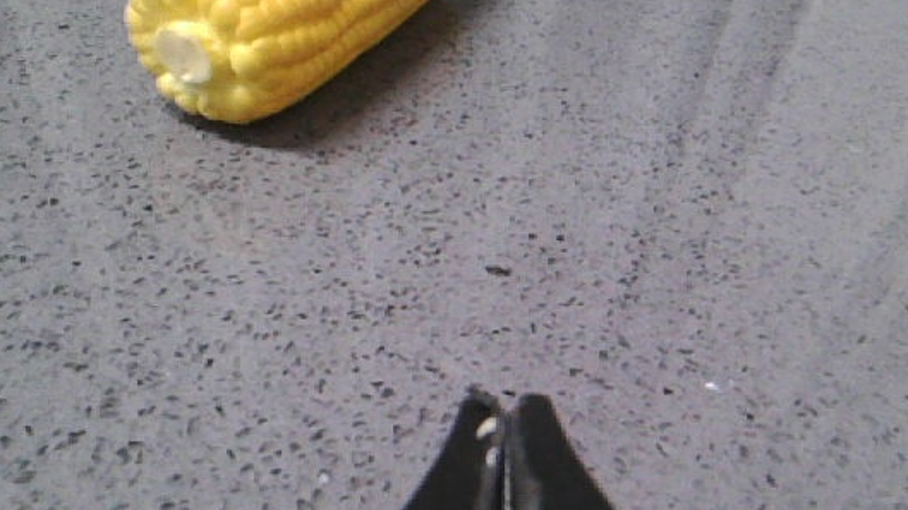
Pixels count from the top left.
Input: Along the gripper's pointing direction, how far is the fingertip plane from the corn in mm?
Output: 120
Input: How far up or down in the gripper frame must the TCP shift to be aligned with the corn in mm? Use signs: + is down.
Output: -48
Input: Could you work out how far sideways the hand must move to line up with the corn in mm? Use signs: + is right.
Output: -61
